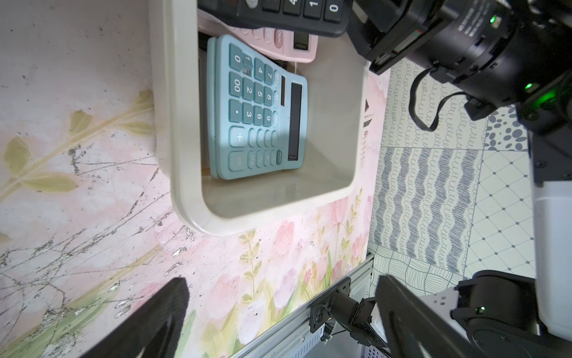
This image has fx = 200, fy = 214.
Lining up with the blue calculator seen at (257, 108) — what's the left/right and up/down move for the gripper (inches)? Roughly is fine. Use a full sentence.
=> To point right at the blue calculator seen at (257, 108), I need to shift 1 in to the left and 2 in up.
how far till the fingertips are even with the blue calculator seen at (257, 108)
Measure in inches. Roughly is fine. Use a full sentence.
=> The forward offset of the blue calculator seen at (257, 108) from the gripper's fingertips along the tool axis is 6 in.
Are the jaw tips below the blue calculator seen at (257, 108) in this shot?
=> Yes.
